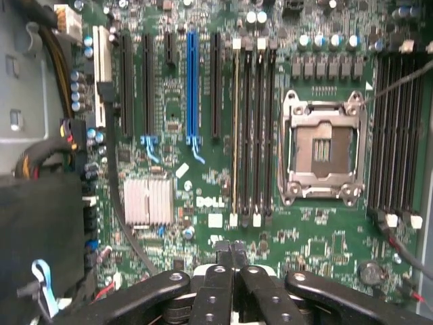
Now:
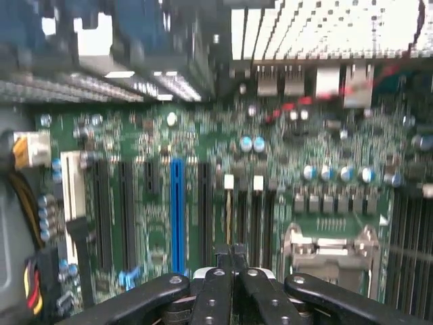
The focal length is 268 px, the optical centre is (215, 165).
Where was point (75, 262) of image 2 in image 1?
[103, 126]
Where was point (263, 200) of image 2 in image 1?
[265, 69]
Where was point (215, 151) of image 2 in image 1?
[224, 28]
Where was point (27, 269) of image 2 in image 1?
[62, 124]
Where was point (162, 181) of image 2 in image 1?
[178, 56]
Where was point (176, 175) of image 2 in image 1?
[191, 44]
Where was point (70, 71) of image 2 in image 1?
out of view
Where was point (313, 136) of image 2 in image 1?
[308, 12]
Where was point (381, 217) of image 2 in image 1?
[367, 83]
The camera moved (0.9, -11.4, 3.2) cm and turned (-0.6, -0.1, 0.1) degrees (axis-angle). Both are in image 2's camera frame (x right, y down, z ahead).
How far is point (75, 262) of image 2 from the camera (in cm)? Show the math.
Same point in image 1: (103, 126)
Lens distortion: small
Without the rotation = (103, 126) rotated by (0.6, 0.1, -0.1) degrees = (103, 123)
Shift in y = 123 − 262 = -139 px
Pixels from centre = 123 − 165 = -42 px
Depth = (focal length × move down − pixels from centre × move ahead) / shift = (268 × (-11.4) − (-42) × 3.2) / (-139) = (-3055.2 − (-134.4)) / (-139) = -2920.8 / (-139) = 21.0 cm
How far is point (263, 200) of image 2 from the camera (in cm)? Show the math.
Same point in image 1: (265, 69)
Lens distortion: small
Without the rotation = (265, 69) rotated by (0.6, 0.1, -0.1) degrees = (266, 66)
Shift in y = 66 − 200 = -134 px
Pixels from centre = 66 − 165 = -99 px
Depth = (focal length × move down − pixels from centre × move ahead) / shift = (268 × (-11.4) − (-99) × 3.2) / (-134) = (-3055.2 − (-316.8)) / (-134) = -2738.4 / (-134) = 20.4 cm
